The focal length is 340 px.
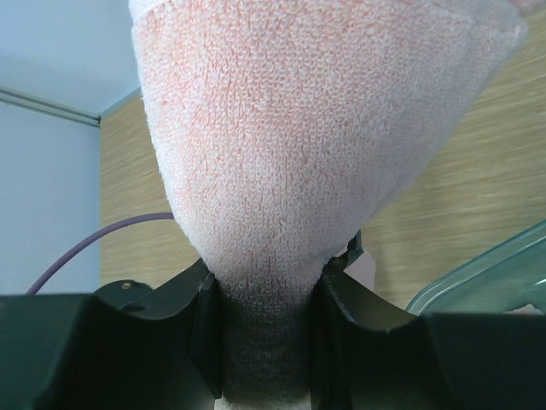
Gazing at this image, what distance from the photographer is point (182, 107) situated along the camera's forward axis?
0.09 meters

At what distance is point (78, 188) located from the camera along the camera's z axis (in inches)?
35.22

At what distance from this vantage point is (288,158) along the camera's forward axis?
0.267ft

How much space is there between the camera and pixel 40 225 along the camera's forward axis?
81.1 cm

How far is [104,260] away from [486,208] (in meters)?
0.82

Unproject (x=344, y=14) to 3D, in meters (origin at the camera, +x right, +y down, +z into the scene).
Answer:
(0.015, -0.040, 0.070)

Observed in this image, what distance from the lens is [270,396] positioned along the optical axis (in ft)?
0.36

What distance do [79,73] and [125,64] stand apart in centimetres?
11.4

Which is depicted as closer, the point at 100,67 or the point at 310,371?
the point at 310,371

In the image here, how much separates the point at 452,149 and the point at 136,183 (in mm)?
661

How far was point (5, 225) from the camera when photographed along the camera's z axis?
0.76 meters

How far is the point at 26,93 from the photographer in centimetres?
81.5

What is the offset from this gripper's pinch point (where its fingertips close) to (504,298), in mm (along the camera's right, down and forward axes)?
(226, 73, 171)

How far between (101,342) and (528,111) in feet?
1.40

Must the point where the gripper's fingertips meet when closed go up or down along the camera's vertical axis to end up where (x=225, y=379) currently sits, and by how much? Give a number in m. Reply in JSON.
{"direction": "down", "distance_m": 0.041}

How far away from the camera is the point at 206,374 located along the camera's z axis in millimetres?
86

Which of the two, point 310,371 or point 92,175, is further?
point 92,175

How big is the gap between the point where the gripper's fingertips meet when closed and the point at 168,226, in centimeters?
58.2

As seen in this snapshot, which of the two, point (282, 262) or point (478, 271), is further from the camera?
point (478, 271)

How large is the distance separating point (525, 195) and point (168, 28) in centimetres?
38.0

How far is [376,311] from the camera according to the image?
7.2 centimetres

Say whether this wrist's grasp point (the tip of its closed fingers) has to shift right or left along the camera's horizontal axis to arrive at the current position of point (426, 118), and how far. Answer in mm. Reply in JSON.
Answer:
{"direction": "right", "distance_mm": 42}

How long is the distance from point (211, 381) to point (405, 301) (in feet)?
1.17

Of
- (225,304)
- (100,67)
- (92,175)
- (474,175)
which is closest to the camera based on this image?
(225,304)

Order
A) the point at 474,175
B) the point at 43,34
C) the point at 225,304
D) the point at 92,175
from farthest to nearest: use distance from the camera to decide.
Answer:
the point at 92,175, the point at 43,34, the point at 474,175, the point at 225,304

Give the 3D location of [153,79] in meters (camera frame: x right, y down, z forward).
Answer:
(-0.031, -0.033, 0.086)

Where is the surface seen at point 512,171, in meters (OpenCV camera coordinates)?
(0.247, -0.035, 0.343)
